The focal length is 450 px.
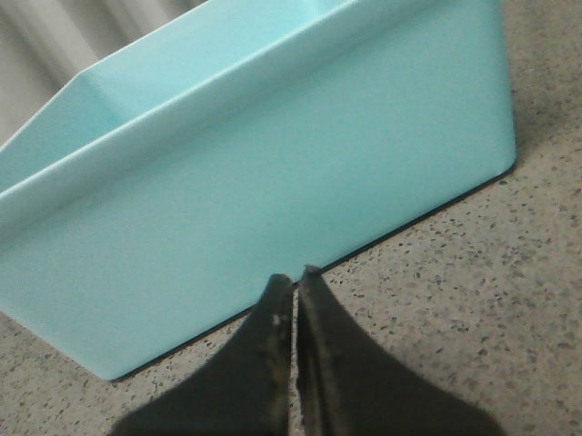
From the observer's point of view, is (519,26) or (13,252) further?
(519,26)

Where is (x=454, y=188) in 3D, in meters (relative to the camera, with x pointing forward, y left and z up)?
(0.200, -0.073, 0.005)

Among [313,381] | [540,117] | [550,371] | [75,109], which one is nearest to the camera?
[313,381]

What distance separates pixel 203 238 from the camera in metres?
0.179

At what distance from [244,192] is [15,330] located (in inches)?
8.90

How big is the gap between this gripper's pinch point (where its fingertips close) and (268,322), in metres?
0.033

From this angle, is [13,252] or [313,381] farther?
[13,252]

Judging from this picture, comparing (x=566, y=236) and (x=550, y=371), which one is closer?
(x=550, y=371)

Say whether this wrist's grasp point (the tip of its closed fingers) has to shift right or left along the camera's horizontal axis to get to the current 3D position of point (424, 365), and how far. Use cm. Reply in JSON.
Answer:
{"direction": "right", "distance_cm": 4.5}

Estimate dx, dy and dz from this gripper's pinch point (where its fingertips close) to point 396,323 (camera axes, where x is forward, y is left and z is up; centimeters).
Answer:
(5.5, -4.0, -1.4)

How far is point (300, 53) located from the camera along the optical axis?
0.150m

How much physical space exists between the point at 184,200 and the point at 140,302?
2.06 inches

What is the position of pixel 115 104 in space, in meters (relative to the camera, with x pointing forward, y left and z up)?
(0.433, 0.169, 0.092)

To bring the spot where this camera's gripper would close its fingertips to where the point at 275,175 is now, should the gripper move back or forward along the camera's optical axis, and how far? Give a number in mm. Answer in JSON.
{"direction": "forward", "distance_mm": 56}

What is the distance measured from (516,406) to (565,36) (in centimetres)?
25.4

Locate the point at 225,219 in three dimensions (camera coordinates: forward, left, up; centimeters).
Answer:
(17.7, 2.6, -0.8)

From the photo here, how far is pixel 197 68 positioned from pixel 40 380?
299mm

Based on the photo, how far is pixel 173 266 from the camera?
18.2 centimetres

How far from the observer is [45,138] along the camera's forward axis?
11.79 inches

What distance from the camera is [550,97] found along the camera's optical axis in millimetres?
243

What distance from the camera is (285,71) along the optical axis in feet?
0.500

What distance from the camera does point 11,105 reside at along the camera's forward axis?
59.7cm

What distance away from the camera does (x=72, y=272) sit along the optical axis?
0.172 metres

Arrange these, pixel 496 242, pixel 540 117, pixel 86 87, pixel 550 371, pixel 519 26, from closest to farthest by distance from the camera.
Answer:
pixel 550 371 < pixel 496 242 < pixel 540 117 < pixel 519 26 < pixel 86 87

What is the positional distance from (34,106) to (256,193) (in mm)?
555

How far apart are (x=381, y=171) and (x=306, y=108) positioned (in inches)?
1.76

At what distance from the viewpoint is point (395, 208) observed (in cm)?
19.8
